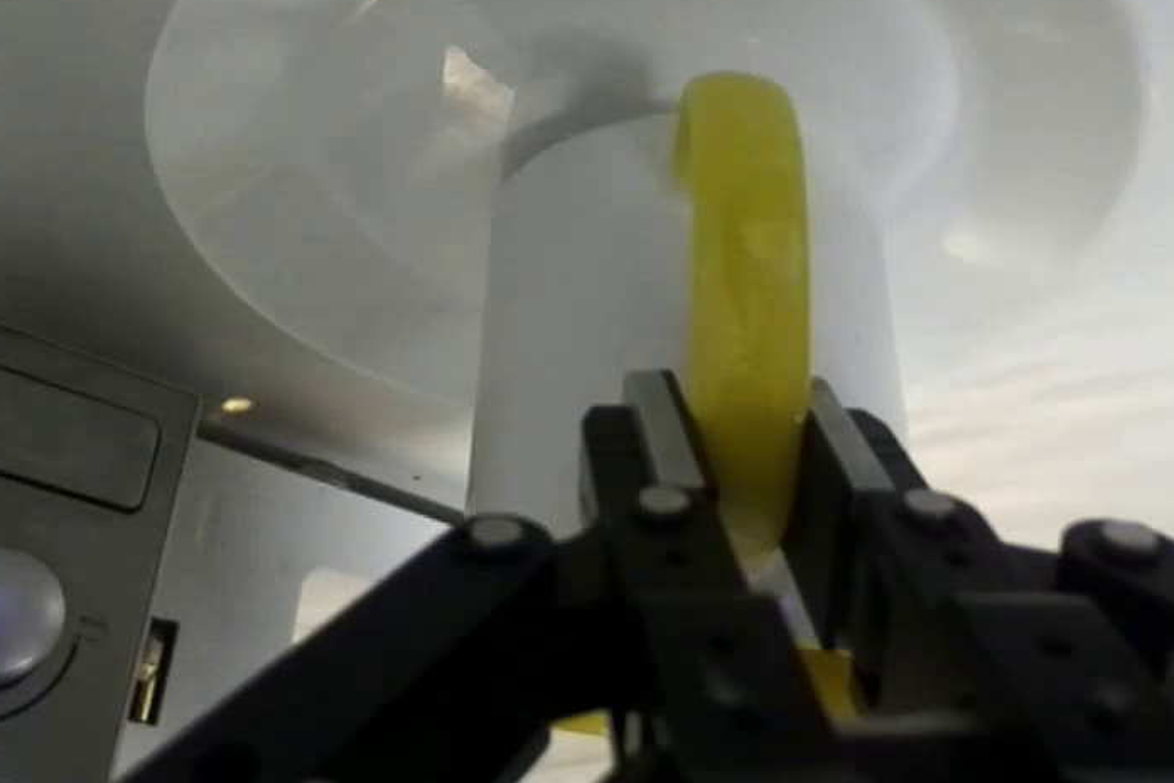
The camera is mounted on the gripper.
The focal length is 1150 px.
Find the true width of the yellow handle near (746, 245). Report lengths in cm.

Approximately 1.6 cm.

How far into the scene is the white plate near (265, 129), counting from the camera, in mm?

Approximately 226 mm.

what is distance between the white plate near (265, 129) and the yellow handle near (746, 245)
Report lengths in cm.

Approximately 10.8 cm.

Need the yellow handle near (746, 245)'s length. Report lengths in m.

Approximately 0.074 m.

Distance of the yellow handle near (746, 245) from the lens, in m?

Approximately 0.159 m.

